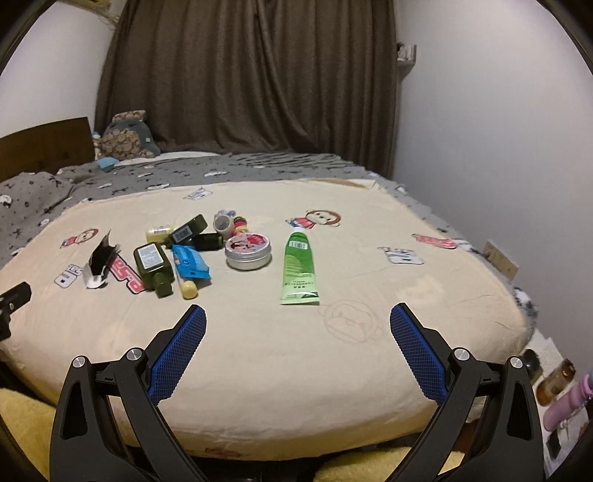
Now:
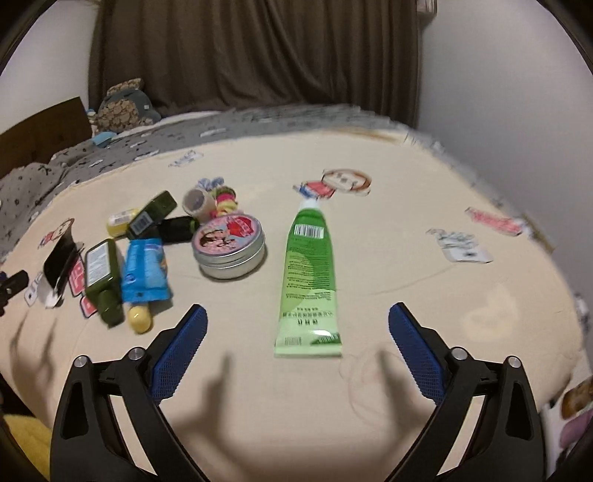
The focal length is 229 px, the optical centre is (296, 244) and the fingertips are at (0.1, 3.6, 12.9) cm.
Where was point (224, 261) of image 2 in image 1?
[248, 257]
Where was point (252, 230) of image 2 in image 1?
[264, 241]
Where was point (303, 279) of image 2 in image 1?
[295, 268]
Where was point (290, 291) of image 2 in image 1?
[288, 273]
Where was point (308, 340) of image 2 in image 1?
[300, 296]
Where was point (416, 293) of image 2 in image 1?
[366, 278]
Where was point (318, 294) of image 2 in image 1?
[305, 275]
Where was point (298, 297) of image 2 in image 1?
[293, 276]
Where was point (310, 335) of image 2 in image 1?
[301, 294]
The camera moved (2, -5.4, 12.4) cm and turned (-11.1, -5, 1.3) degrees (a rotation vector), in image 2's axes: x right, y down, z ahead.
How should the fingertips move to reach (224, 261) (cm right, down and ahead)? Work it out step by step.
In image 1: (248, 257)
Lens distortion: small
Corrected for the turn = (248, 257) rotated by (11.1, 5, -1.3) degrees = (268, 213)
Disparity in y = 213 - 261 = -48 px
Pixels from centre = 213 - 244 = -31 px
Depth = (focal length * move down - pixels from centre * move ahead) / disparity = (229 * (-5.4) - (-31) * 12.4) / (-48) = (-1236.6 - (-384.4)) / (-48) = -852.2 / (-48) = 17.8 cm
Right of the camera ≈ -5.8 cm
Down from the camera ≈ 1.4 cm
Offset = (right, down, depth) - fingertips = (-5.8, 1.4, 17.8) - (0.1, 3.6, 12.9) = (-5.9, -2.2, 4.9) cm
Is that point where the fingertips would close? no
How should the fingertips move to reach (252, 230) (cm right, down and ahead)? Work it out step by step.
In image 1: (264, 241)
Lens distortion: small
Corrected for the turn = (264, 241) rotated by (11.1, 5, -1.3) degrees = (283, 197)
Disparity in y = 197 - 230 = -33 px
Pixels from centre = 197 - 244 = -47 px
Depth = (focal length * move down - pixels from centre * move ahead) / disparity = (229 * (-5.4) - (-47) * 12.4) / (-33) = (-1236.6 - (-582.8)) / (-33) = -653.8 / (-33) = 19.8 cm
Right of the camera = (x - centre x) * depth / focal length = (252 - 296) * 19.8 / 229 = -3.8 cm
Down from the camera = (y - centre y) * depth / focal length = (230 - 244) * 19.8 / 229 = -1.2 cm
Offset = (right, down, depth) - fingertips = (-3.8, -1.2, 19.8) - (0.1, 3.6, 12.9) = (-3.9, -4.8, 6.9) cm
Is that point where the fingertips would close? no
